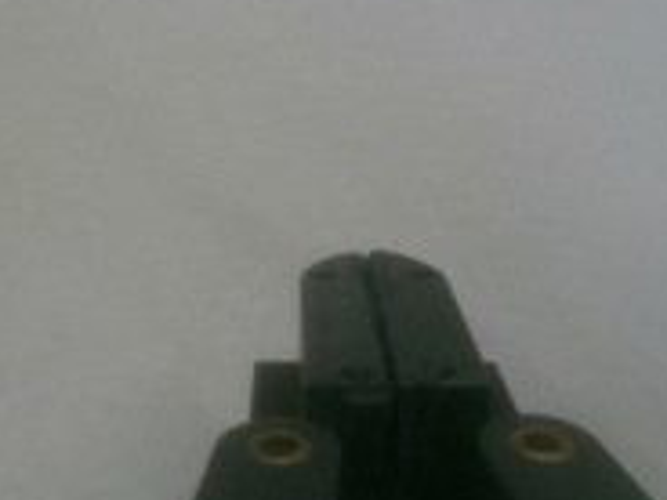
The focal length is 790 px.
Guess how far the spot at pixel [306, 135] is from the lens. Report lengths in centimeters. 18.9
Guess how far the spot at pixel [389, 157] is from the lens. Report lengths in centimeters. 18.7
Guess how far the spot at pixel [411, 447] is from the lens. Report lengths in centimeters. 8.1
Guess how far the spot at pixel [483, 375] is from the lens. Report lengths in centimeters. 8.3
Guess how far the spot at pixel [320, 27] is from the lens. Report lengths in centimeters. 20.9
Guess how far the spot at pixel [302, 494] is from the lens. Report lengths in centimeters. 6.6
